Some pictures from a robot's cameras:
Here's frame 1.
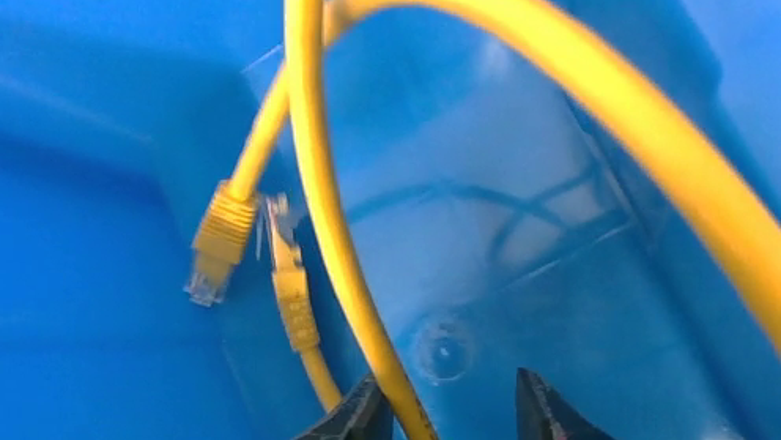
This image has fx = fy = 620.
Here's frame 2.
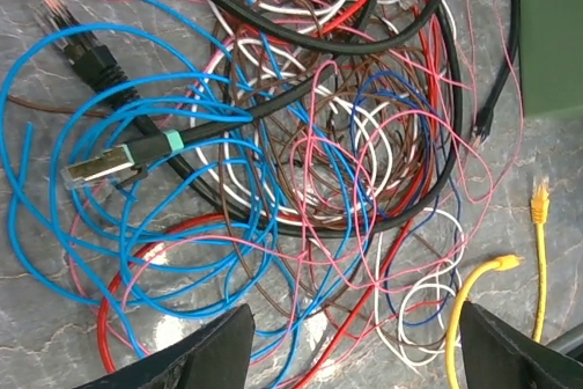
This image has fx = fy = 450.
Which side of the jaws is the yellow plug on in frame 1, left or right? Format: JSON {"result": "left"}
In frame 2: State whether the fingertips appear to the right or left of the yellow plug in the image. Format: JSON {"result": "left"}
